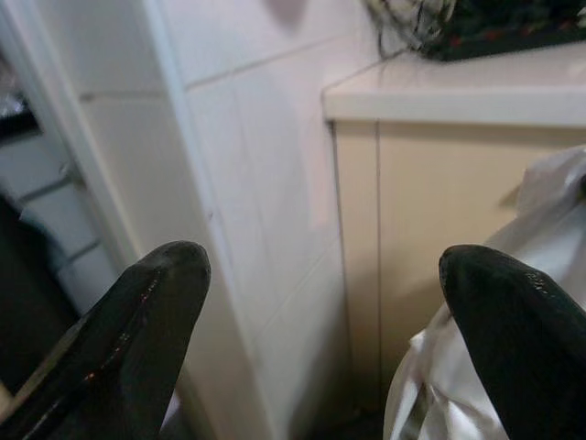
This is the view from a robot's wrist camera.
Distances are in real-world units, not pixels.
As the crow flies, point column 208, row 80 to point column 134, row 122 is 7.1 cm.
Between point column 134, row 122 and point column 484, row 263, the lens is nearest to point column 484, row 263.
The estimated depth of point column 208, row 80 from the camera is 29.1 cm.
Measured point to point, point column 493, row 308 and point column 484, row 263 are 1.0 cm apart.
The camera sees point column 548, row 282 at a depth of 7.0 cm.
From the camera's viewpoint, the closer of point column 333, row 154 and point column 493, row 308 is point column 493, row 308.
